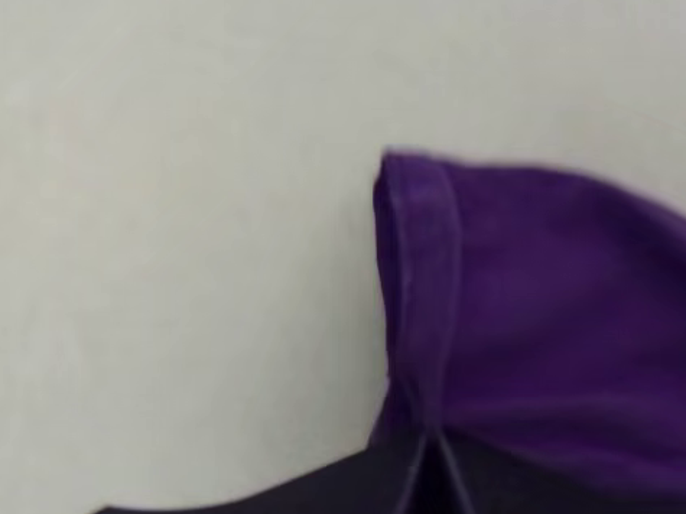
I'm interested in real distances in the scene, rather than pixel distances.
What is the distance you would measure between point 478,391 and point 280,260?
0.090m

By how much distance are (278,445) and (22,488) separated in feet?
0.383

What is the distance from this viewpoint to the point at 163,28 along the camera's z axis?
22.8 cm

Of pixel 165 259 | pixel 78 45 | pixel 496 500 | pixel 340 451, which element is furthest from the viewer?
pixel 78 45

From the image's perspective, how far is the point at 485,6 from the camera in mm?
236

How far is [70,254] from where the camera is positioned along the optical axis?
0.190 metres

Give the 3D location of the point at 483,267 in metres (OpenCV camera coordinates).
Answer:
(0.054, 0.004, 0.187)

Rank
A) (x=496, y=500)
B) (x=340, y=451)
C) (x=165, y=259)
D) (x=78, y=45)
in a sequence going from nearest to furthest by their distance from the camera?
(x=496, y=500) < (x=340, y=451) < (x=165, y=259) < (x=78, y=45)

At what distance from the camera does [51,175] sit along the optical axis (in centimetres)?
20.2

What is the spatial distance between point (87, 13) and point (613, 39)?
29.7 cm

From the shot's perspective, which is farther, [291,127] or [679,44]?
[679,44]

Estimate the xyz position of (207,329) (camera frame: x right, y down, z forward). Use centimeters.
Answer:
(-5.1, 2.6, 18.1)

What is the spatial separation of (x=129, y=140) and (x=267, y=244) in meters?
0.085

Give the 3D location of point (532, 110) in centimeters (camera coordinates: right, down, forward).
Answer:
(8.6, -7.1, 21.4)

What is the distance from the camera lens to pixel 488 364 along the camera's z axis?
177mm

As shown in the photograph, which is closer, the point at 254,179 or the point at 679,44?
the point at 254,179

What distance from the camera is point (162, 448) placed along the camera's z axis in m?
0.167

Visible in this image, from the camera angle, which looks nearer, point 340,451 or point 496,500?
point 496,500

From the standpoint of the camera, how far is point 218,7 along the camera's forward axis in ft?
0.761

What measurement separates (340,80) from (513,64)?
3.36 inches

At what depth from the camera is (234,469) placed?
165 mm

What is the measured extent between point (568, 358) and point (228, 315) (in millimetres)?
134

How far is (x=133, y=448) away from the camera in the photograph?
0.167 meters
